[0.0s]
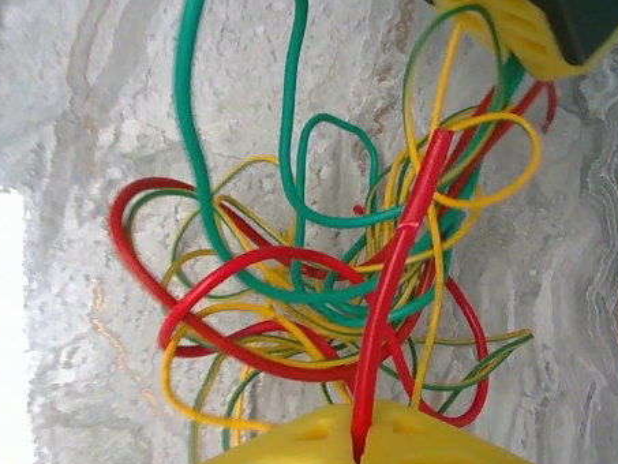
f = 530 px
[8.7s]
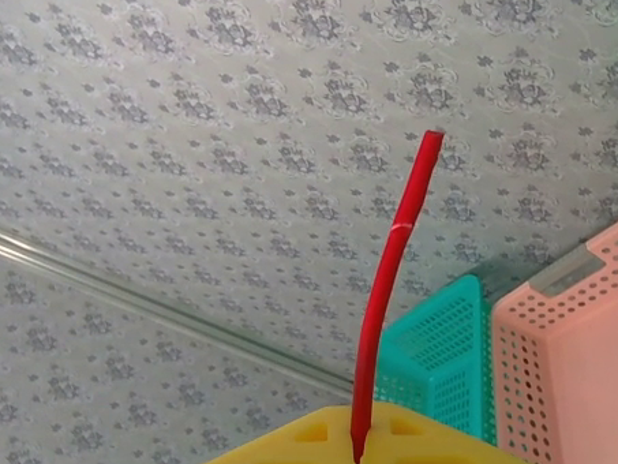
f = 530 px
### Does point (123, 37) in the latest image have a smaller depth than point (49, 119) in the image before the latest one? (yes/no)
No.

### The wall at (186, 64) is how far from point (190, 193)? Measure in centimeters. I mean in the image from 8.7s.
20.9 cm.

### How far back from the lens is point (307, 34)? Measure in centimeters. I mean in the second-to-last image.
20.4 cm.

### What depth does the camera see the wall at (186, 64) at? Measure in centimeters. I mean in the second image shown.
56.1 cm.

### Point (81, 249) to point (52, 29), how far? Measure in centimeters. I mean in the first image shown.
8.0 cm.

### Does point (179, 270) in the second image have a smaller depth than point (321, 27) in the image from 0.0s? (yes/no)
No.

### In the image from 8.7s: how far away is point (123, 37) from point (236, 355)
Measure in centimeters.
64.0 cm.

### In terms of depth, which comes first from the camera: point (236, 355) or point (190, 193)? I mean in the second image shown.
Point (190, 193).

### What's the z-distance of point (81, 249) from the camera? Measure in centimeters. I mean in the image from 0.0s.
17.7 cm.

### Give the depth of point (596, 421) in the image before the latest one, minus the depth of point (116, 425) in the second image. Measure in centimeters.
-69.9 cm.

